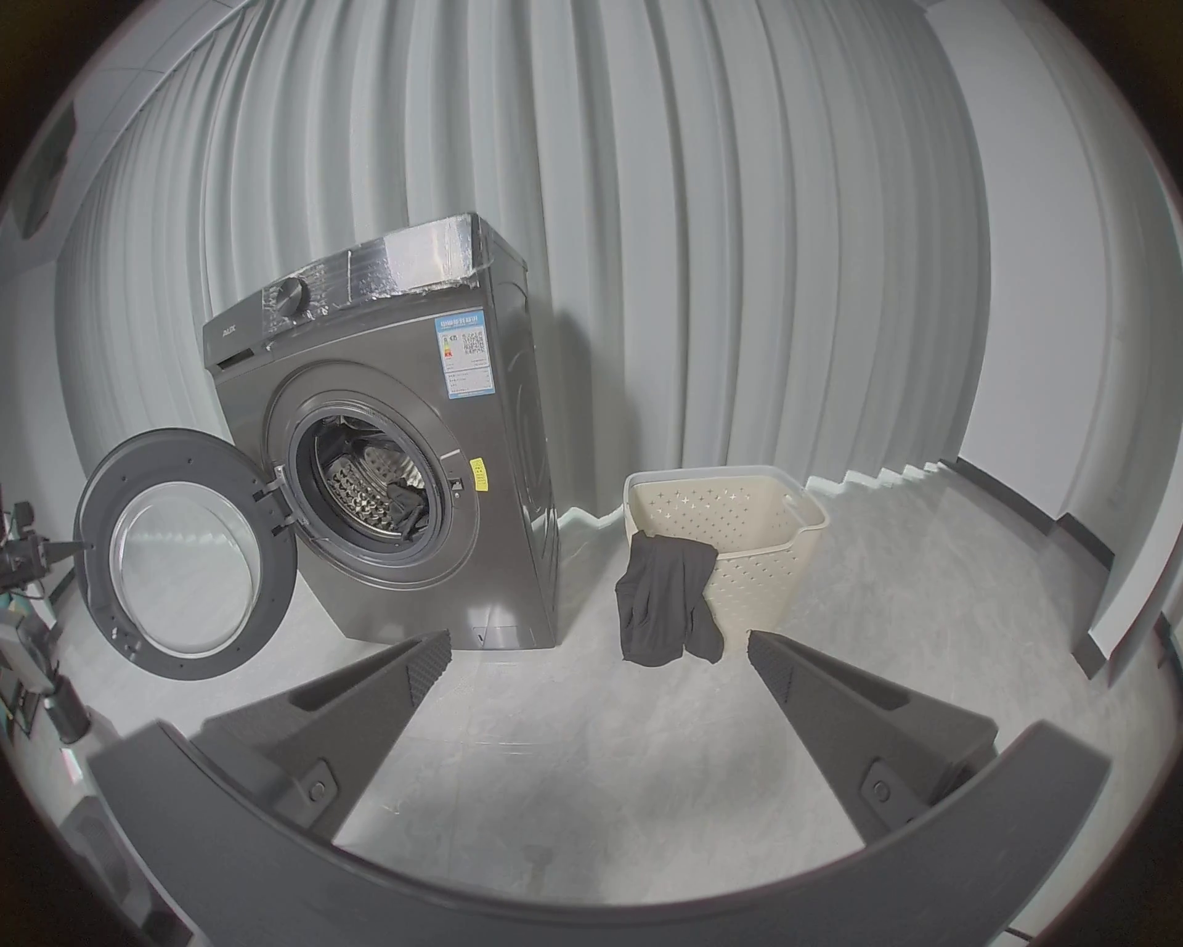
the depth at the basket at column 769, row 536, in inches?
28.7 inches

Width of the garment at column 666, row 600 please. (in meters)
0.157 meters

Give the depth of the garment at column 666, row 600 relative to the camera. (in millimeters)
502 millimeters

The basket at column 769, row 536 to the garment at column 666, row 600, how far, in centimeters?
39.4 centimeters

